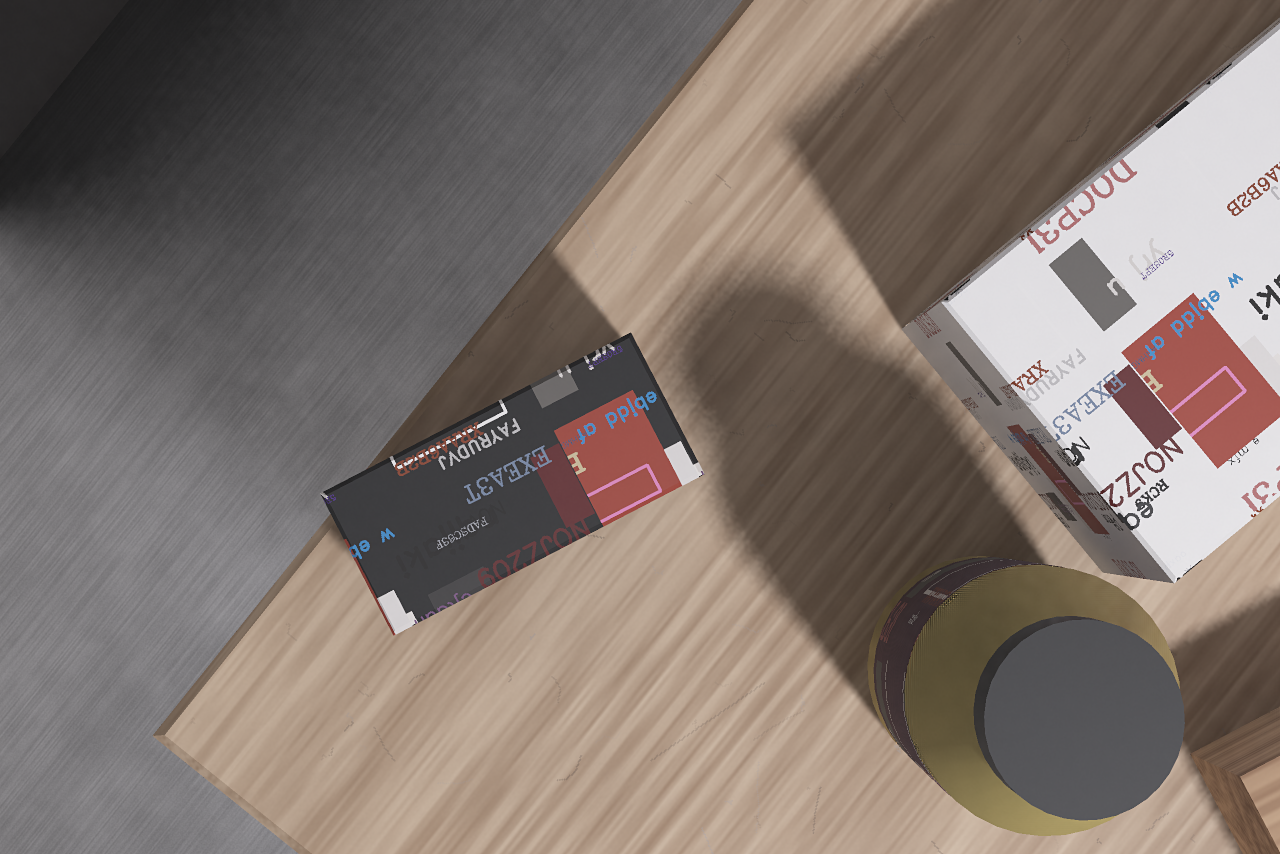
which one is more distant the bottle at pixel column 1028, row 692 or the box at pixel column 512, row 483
the box
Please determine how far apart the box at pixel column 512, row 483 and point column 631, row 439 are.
2.2cm
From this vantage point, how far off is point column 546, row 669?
52.2cm
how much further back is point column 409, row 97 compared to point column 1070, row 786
93.3cm
